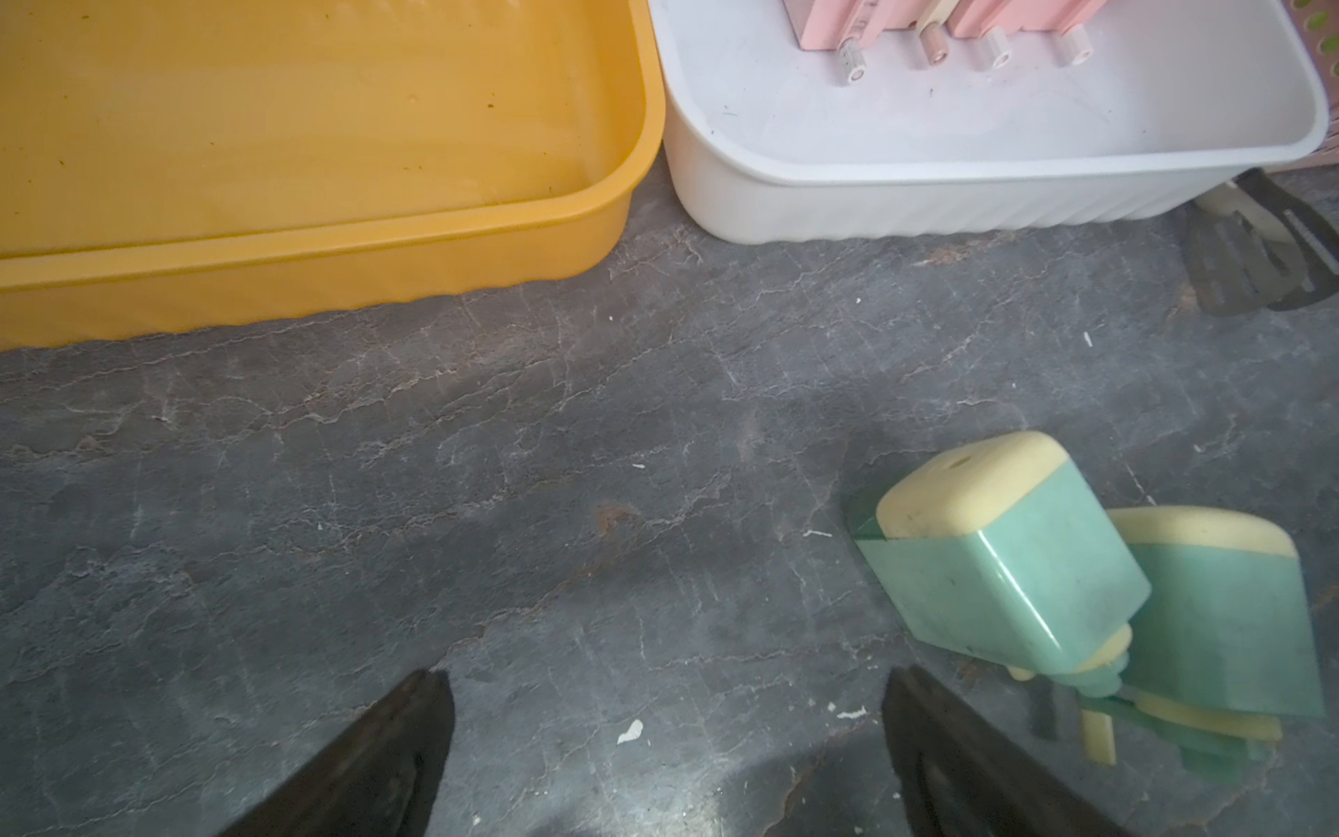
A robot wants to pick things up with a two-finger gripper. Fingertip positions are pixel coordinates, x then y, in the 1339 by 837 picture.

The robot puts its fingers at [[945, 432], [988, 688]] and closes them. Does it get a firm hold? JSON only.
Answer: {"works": true}

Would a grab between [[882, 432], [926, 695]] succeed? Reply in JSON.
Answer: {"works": false, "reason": "slips"}

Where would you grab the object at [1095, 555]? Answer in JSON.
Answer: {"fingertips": [[957, 671], [978, 429]]}

